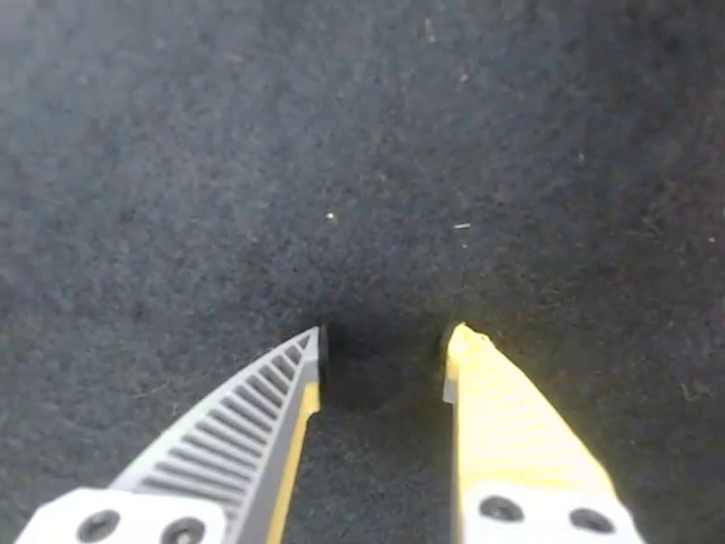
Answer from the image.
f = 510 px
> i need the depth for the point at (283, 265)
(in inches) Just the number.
4.5
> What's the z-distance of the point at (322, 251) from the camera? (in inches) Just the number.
4.4
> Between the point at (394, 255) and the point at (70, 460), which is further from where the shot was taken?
point at (70, 460)
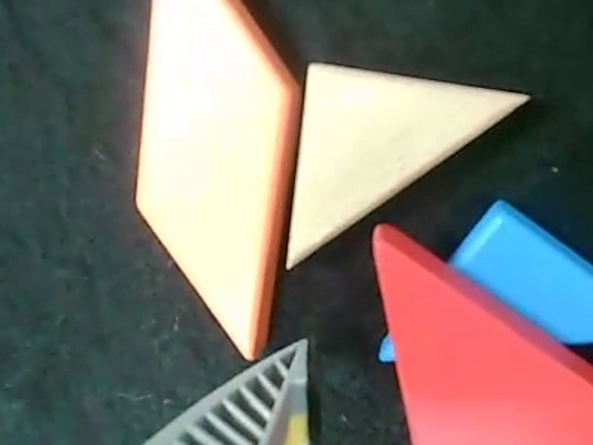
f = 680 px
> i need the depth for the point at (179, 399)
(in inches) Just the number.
5.5
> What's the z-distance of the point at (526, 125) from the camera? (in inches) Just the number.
4.4
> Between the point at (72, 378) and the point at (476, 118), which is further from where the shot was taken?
point at (72, 378)
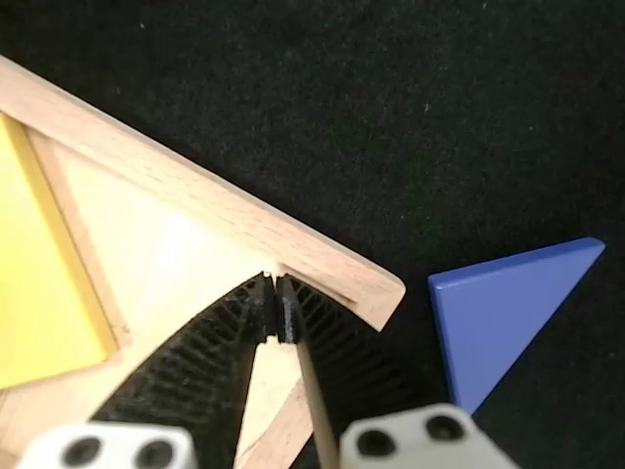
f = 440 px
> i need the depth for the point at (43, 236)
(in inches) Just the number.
4.5
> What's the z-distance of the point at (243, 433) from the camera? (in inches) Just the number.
5.5
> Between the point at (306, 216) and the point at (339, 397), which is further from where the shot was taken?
point at (306, 216)
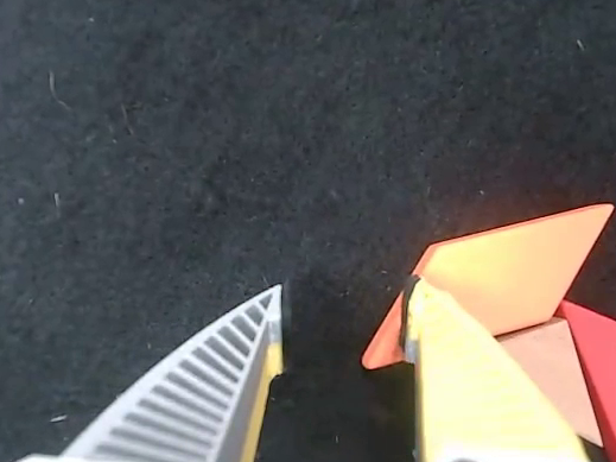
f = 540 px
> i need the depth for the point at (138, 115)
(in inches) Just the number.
5.1
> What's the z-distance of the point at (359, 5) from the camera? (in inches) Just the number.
5.3
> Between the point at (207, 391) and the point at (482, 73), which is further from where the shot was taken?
point at (482, 73)
